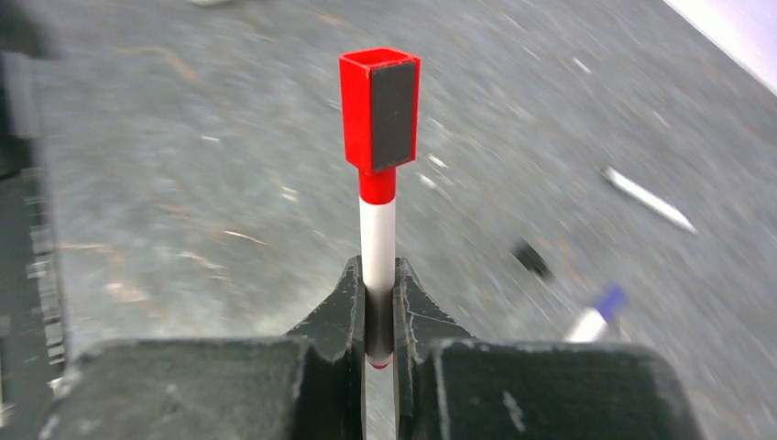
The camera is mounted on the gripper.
**After a left-right flip of the image, is the thin white-barrelled pen at pixel [616, 179] to the left or right of the red cap at pixel [378, 71]?
A. right
B. left**
B

**If this were one lens of a stereo pair, which would show the larger disparity between left and right images: the red cap at pixel [378, 71] or the thin white-barrelled pen at pixel [616, 179]?
A. the thin white-barrelled pen
B. the red cap**
B

**A box must be placed so both the thin white-barrelled pen at pixel [616, 179] and the red cap at pixel [378, 71] are to its right in the image. Which one should it sit just beside, the red cap at pixel [378, 71] or the thin white-barrelled pen at pixel [616, 179]?
A. the thin white-barrelled pen
B. the red cap**
B

